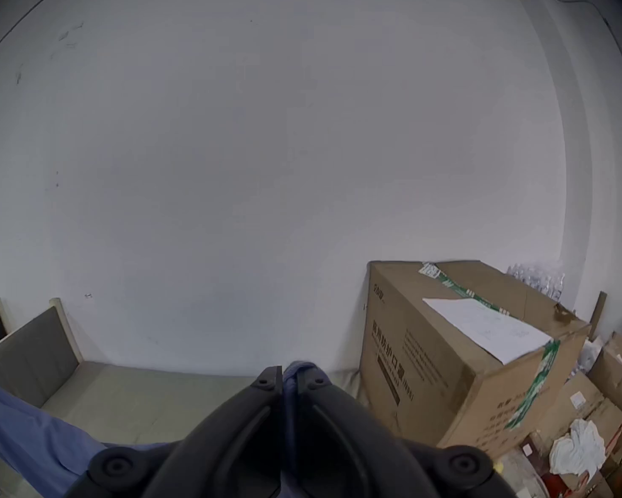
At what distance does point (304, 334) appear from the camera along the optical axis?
930mm

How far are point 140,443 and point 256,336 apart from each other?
628 millimetres

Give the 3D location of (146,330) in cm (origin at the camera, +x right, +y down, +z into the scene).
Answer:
(-72.6, 35.5, 85.7)

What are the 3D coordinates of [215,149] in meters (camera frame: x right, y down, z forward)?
(-0.319, -0.347, 0.738)

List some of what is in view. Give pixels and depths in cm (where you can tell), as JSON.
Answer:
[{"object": "shirt", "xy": [29, 429]}, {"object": "large cardboard box", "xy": [461, 354], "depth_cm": 35.2}]

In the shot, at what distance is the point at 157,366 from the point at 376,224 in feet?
3.83

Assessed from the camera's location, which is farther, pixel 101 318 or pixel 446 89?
pixel 101 318

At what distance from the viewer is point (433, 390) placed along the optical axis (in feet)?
1.35

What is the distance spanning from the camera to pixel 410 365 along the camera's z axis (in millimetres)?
534

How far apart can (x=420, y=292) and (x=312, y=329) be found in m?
0.47

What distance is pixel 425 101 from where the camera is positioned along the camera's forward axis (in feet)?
2.50

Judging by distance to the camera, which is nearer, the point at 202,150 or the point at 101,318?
the point at 202,150

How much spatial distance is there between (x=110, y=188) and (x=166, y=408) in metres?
0.91

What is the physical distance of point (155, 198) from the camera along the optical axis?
2.456ft

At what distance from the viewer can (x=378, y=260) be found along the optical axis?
887 mm

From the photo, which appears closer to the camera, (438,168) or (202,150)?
(202,150)

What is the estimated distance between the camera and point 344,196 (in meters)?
0.82

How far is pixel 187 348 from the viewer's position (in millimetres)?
894
